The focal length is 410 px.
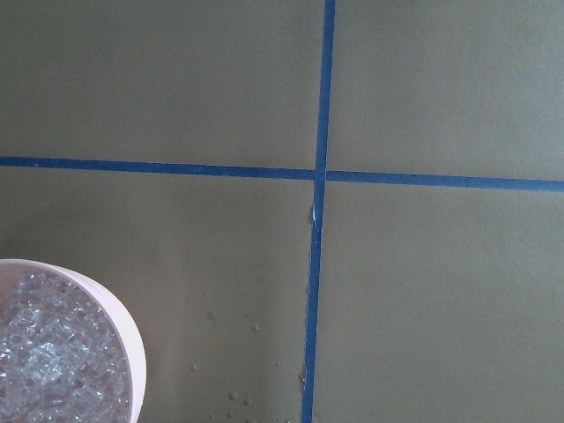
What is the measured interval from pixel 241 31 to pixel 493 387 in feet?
1.376

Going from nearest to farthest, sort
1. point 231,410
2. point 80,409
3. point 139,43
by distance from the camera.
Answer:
point 80,409 < point 231,410 < point 139,43

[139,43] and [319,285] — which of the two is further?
[139,43]

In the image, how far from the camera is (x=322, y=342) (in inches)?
15.30

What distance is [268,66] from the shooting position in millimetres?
407

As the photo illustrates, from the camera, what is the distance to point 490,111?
0.389m

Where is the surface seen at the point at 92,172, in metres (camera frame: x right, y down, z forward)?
(-0.194, -0.039, 0.415)

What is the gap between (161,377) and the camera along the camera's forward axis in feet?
1.305

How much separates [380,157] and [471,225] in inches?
4.19

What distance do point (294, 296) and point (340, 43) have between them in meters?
0.252

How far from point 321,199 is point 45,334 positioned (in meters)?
0.277

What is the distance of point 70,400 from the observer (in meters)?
0.356

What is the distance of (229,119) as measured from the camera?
0.407m

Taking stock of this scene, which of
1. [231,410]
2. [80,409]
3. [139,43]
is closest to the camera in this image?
[80,409]

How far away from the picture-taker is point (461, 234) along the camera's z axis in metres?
0.385

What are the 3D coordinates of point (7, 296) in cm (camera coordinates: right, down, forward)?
(-24.8, 7.8, 36.6)

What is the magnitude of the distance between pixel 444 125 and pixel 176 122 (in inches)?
10.35

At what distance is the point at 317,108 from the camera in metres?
0.401

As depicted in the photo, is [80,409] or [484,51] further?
[484,51]

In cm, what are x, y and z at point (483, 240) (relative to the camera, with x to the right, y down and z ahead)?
(18.8, 2.8, 38.3)

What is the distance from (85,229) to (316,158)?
0.243m

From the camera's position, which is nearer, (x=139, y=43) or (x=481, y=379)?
(x=481, y=379)

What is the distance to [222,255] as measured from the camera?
40.0 cm
